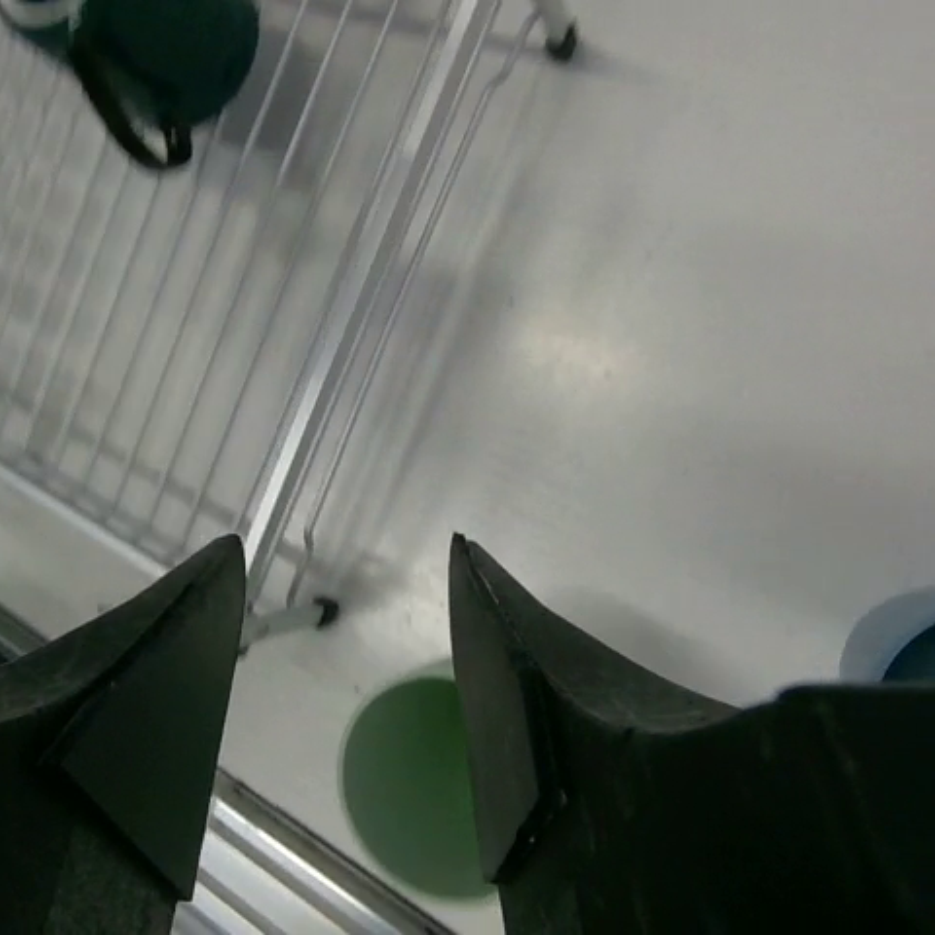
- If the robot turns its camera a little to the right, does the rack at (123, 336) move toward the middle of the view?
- No.
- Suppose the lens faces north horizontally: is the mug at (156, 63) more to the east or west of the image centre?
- West.
